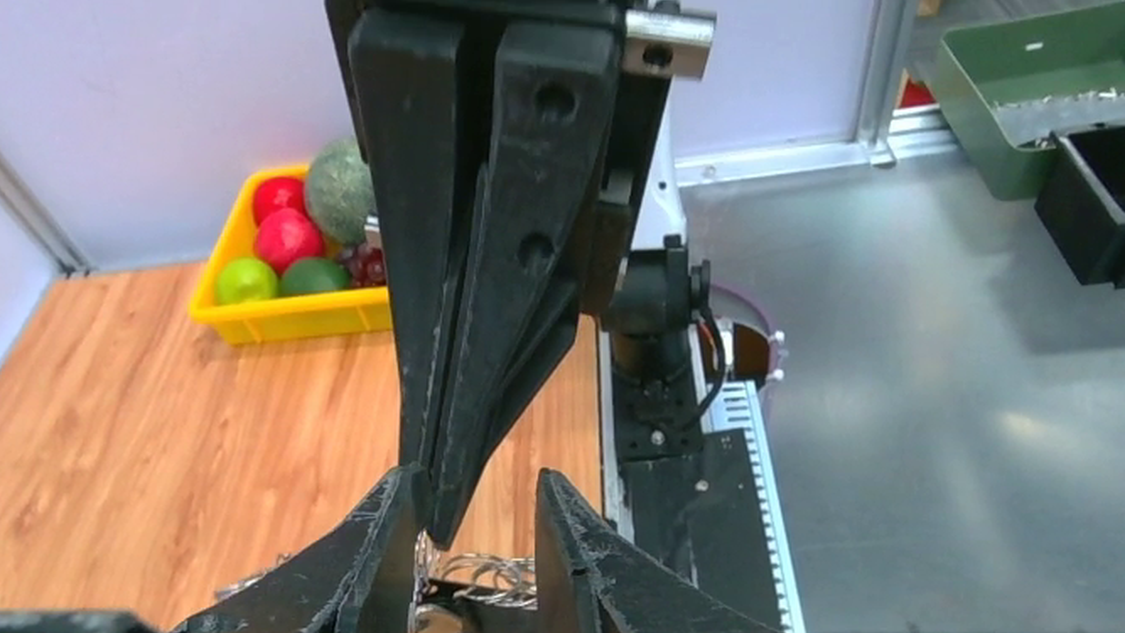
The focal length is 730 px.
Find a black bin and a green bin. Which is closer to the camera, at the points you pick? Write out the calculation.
Black bin: at (1095, 238), depth ~ 58.0 cm
Green bin: at (1085, 53), depth ~ 75.2 cm
Comparison: 58.0 < 75.2
Answer: black bin
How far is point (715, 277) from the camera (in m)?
0.702
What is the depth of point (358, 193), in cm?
75.4
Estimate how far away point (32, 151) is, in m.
0.884
